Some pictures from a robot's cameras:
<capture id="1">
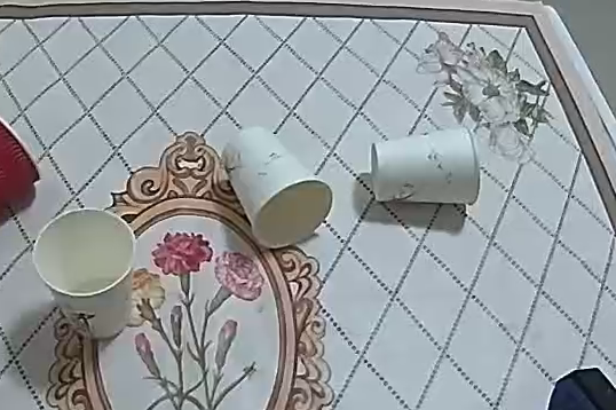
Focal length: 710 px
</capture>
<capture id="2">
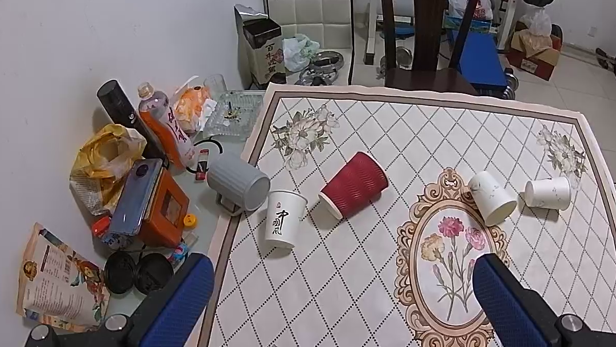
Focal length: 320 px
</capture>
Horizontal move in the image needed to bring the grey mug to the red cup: right.
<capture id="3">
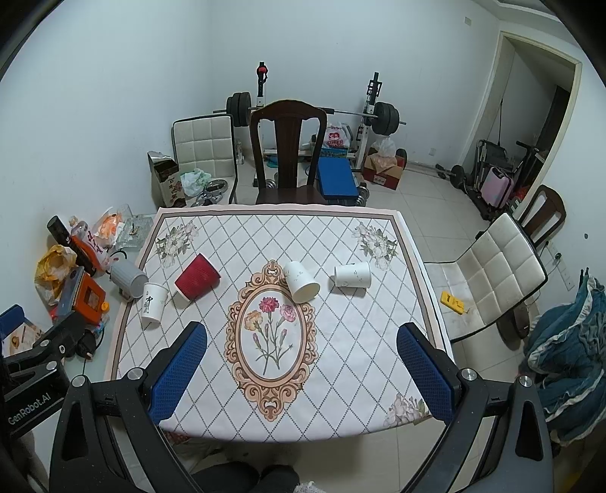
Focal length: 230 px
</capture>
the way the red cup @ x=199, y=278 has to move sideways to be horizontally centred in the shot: right.
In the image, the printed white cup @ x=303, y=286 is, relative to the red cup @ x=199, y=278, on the right.
